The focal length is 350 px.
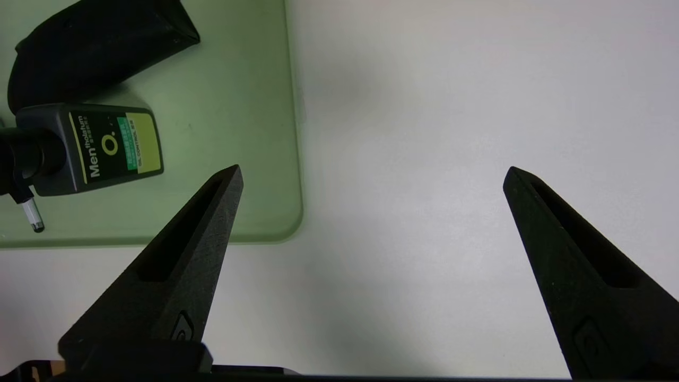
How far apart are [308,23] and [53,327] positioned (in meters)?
0.435

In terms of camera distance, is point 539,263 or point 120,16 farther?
point 120,16

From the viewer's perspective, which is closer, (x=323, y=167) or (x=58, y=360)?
(x=323, y=167)

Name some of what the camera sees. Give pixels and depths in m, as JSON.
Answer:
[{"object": "bottle", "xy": [101, 150], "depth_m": 0.257}, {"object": "scanner", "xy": [101, 48], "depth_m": 0.281}]

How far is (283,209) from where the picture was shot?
33.0 cm

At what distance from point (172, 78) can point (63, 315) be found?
29.9cm

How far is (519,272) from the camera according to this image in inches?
12.47

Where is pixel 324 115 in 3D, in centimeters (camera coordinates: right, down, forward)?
(-1.6, -7.0, 31.1)

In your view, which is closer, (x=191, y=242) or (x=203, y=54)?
(x=191, y=242)

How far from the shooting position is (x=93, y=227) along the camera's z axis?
0.358 metres

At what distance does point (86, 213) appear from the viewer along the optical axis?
1.167ft

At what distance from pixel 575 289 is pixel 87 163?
293 millimetres

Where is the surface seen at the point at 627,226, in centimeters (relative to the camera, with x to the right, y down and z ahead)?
(25.0, 2.9, 29.8)

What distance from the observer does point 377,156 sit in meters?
0.312

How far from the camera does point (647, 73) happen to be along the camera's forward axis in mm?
276

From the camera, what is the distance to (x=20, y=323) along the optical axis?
39.4 cm

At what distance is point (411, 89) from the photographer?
0.979ft

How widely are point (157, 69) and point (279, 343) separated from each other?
295 mm
